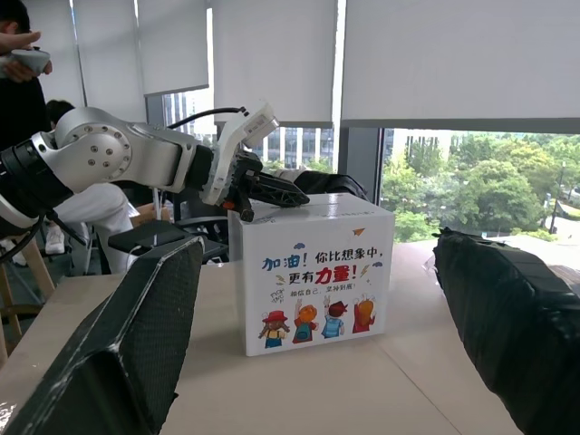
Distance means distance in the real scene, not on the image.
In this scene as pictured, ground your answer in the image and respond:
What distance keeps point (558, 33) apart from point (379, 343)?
1.937 ft

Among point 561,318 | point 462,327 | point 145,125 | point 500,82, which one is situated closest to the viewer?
point 561,318

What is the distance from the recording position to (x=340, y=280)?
0.385 meters

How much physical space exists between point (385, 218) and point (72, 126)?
0.305m

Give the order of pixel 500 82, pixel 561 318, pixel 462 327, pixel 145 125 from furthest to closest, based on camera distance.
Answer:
pixel 500 82
pixel 145 125
pixel 462 327
pixel 561 318

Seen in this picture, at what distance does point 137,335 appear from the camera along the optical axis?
0.061 meters

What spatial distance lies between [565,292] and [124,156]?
12.87 inches

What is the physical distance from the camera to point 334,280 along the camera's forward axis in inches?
15.10

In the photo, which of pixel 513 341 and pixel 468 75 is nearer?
pixel 513 341

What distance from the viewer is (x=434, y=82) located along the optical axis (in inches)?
30.57

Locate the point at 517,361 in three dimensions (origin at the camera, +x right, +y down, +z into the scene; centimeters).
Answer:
(4.4, 2.7, 6.7)

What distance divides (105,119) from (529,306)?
0.329m

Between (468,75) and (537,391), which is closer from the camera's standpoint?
(537,391)

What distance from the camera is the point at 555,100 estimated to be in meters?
0.601

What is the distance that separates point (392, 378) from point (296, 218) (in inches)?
7.32

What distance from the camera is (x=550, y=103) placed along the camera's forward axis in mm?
608

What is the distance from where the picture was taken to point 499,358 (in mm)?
72

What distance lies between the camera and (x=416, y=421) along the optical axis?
1.007ft

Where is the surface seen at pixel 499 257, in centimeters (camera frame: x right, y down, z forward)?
(4.5, 0.9, 7.5)

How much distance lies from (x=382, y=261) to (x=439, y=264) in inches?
11.75

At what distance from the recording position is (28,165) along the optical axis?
29.4 centimetres

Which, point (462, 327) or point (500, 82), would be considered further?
point (500, 82)

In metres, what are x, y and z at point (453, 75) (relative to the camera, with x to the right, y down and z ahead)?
(0.352, -0.296, 0.742)
